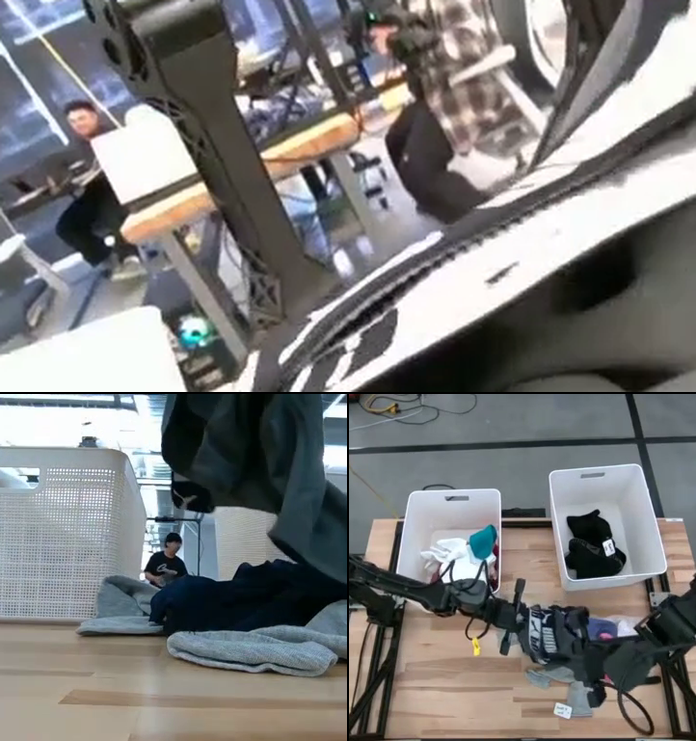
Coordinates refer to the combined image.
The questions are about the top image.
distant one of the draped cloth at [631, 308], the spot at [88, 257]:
spot at [88, 257]
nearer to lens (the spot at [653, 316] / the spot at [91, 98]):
spot at [653, 316]
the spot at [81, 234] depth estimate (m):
3.79
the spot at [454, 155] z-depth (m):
2.27
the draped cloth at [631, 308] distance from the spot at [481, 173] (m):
2.21
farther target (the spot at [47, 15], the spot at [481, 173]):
spot at [47, 15]
